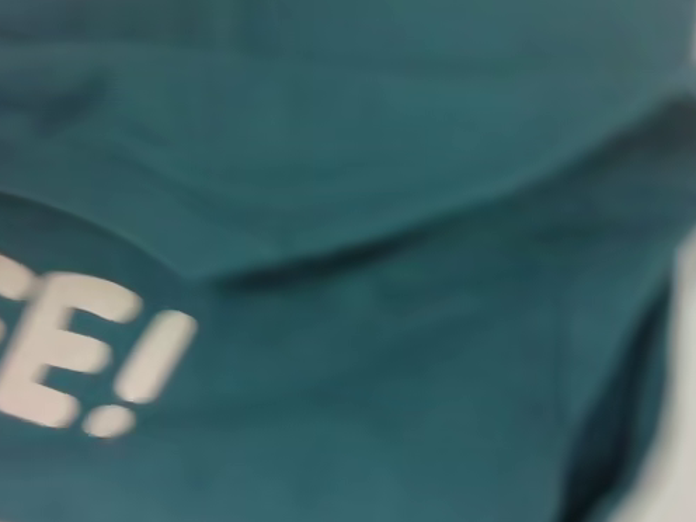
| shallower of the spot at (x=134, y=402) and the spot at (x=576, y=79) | The spot at (x=134, y=402). |
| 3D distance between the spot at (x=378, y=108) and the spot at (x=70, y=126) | 4.7 inches. |
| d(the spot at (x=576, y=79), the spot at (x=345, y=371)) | 5.8 inches. |
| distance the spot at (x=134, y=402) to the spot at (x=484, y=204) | 5.7 inches. |
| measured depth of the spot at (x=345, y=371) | 11.5 inches. |
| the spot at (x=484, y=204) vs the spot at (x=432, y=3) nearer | The spot at (x=484, y=204). |
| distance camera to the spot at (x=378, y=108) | 12.9 inches. |
